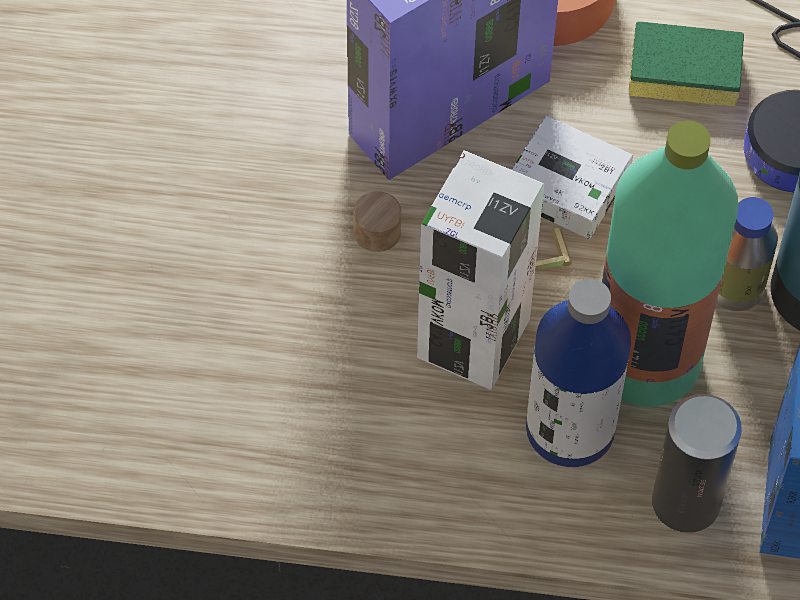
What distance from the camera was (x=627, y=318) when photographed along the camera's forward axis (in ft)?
6.048

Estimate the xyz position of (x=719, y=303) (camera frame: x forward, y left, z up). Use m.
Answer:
(1.990, -0.257, -0.003)

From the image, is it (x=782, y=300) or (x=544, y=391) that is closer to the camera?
(x=544, y=391)

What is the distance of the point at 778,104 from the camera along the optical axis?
204.9cm

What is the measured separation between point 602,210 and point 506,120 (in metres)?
0.127

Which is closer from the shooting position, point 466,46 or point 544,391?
point 544,391

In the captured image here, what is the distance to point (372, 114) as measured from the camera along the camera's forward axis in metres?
1.999

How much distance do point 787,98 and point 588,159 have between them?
177 millimetres

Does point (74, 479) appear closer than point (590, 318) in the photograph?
No

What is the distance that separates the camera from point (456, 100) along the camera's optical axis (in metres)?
2.020

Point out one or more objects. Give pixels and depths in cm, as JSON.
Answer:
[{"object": "sponge", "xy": [686, 64], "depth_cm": 207.7}]

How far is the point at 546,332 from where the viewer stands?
1.802 m

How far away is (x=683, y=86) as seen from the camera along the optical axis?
6.805ft

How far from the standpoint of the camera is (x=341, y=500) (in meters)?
1.901

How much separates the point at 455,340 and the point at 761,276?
25.0cm

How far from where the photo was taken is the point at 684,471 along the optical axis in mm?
1802

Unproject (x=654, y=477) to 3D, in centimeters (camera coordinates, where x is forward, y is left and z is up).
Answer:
(191.4, -19.7, -13.7)

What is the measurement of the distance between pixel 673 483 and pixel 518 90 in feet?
1.352
